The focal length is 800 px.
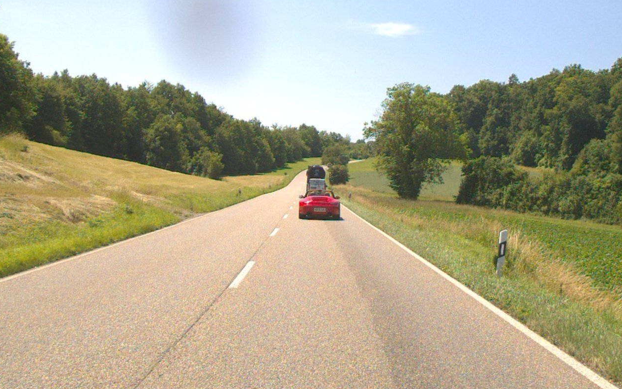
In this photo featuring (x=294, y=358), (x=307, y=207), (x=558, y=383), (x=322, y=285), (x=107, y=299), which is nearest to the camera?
(x=558, y=383)

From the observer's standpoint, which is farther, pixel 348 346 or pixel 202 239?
pixel 202 239

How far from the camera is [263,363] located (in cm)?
698

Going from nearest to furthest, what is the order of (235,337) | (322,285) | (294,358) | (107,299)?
(294,358)
(235,337)
(107,299)
(322,285)

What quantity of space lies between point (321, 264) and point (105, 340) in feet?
26.2

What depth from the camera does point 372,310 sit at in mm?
9924

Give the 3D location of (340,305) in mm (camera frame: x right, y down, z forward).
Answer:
(389, 1364, 10288)

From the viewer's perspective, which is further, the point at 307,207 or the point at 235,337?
the point at 307,207

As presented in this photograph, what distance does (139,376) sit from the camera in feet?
21.4

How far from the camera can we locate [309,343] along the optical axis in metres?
7.83

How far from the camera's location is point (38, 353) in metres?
7.43

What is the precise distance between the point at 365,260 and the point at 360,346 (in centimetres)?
857

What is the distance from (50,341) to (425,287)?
19.9 feet

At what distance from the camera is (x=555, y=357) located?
283 inches

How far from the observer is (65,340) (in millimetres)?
7998

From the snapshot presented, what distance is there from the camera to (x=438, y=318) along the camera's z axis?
9.38 meters

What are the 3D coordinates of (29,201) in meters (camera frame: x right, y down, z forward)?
(-8.88, 0.22, 25.70)

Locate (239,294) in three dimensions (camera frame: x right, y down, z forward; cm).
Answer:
(-101, 135, 1140)

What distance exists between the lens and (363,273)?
13833 millimetres

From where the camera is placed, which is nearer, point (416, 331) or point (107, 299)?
point (416, 331)

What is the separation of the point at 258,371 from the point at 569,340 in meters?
3.20

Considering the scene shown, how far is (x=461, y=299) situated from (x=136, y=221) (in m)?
18.3

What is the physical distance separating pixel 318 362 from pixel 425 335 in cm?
180
